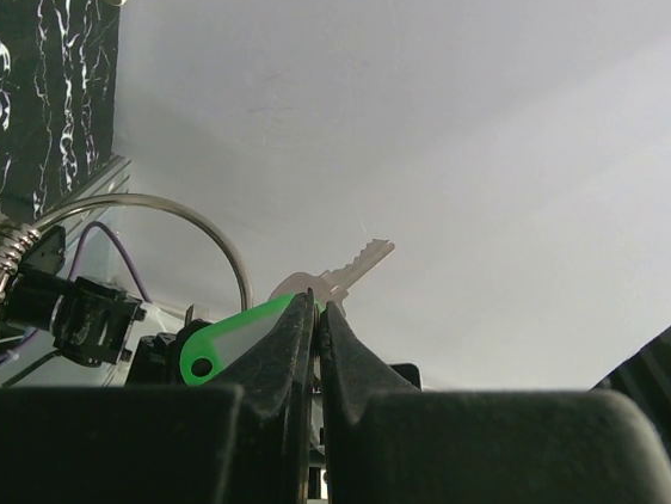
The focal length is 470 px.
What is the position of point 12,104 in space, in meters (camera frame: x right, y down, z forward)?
(-0.298, -0.136, 0.415)

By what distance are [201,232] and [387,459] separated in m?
0.795

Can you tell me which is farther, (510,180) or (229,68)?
(510,180)

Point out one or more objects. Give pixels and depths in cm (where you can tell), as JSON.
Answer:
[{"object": "thin keyring", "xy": [148, 201]}, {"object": "green key", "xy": [223, 346], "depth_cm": 16.6}]

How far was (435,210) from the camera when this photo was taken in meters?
0.724

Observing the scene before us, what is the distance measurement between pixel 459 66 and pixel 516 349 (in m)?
0.532

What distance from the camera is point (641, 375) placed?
2.381 metres

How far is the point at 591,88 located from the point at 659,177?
0.174 m

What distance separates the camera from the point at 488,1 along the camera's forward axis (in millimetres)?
555

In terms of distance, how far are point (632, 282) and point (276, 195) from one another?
59.1 cm

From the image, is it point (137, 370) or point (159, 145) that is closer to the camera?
point (137, 370)

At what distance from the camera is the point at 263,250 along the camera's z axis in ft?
2.619

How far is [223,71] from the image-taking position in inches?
24.67

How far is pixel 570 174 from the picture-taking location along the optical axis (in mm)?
670

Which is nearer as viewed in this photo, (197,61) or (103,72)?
(103,72)

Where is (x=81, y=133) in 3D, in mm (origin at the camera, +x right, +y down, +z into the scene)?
(-315, -147, 564)

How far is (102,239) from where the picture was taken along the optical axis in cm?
73.9

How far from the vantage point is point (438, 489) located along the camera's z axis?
0.097 feet
